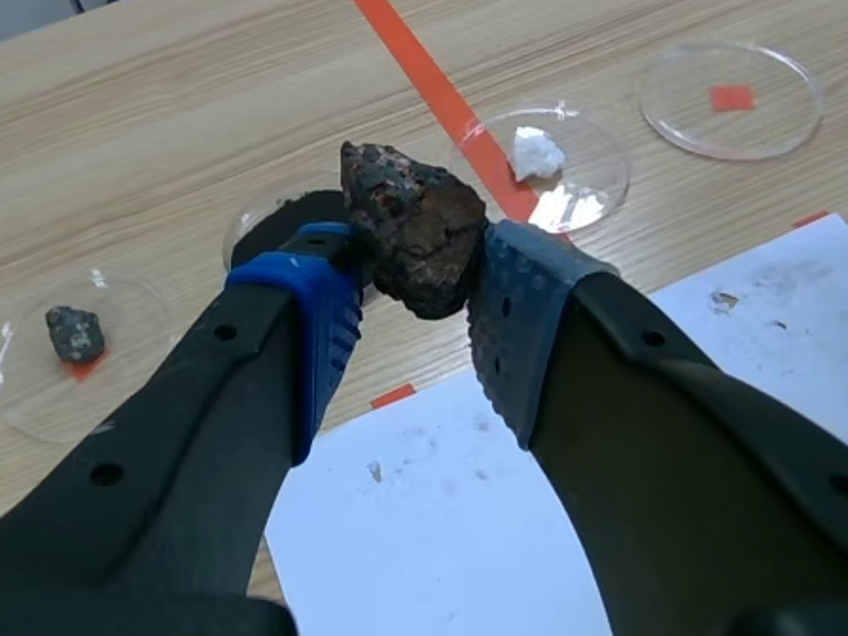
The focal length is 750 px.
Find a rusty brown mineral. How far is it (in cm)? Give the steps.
Pixel: (421, 216)
Edge pixels: (378, 288), (428, 165)
Size in pixels = √((428 − 378)² + (288 − 165)²) = 133 px
Actual size ≈ 2.6 cm
Depth = focal length × actual size ÷ size in pixels = 750 × 2.6 ÷ 133 = 14.7 cm
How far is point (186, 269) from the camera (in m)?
0.38
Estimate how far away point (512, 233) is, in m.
0.14
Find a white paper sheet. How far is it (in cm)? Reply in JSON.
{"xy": [432, 566], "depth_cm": 27.7}
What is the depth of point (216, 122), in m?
0.45
